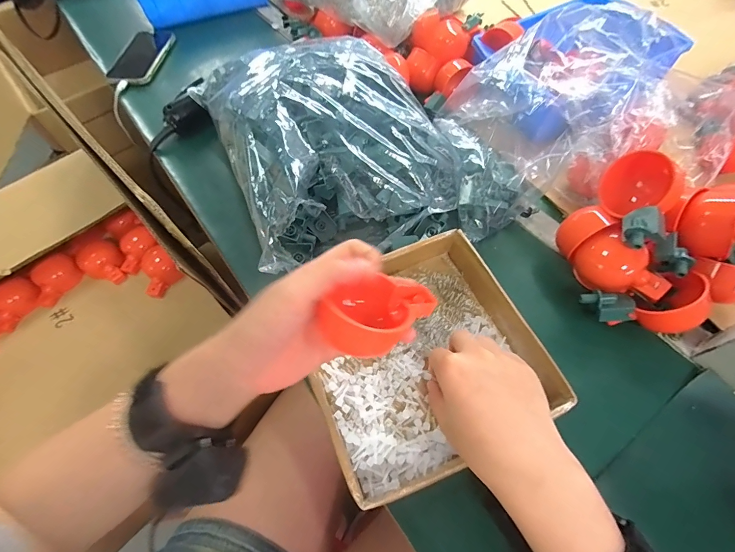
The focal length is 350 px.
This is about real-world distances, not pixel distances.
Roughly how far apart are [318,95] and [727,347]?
1.482 feet

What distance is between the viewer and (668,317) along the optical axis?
1.076 ft

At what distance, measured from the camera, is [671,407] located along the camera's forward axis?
0.317m

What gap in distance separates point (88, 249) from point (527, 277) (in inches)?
25.60

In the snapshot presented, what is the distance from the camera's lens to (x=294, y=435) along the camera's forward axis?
48.8 cm

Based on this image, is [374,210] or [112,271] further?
[112,271]

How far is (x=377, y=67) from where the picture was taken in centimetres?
42.2

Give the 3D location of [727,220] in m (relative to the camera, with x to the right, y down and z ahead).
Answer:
(0.323, -0.050, 0.318)

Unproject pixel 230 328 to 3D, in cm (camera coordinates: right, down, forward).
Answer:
(-8.8, 3.4, 22.8)

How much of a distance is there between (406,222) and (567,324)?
0.201m

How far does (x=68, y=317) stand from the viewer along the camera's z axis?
541mm

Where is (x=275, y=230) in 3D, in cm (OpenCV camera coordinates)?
(-9.1, -4.6, 35.2)

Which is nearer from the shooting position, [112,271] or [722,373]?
[722,373]

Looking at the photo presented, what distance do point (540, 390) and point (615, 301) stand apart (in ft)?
0.546

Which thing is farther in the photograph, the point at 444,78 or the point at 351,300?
the point at 444,78

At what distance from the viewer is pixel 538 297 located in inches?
15.06

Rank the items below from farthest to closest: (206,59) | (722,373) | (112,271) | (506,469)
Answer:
(206,59), (112,271), (722,373), (506,469)

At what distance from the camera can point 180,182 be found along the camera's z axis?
481 mm

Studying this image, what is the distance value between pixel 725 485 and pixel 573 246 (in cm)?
22.6

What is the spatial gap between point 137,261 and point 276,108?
14.52 inches

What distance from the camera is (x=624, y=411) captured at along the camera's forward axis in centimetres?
31.4

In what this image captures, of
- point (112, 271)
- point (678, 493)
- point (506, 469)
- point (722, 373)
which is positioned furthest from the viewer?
point (112, 271)

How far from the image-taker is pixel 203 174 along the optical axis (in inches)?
19.01
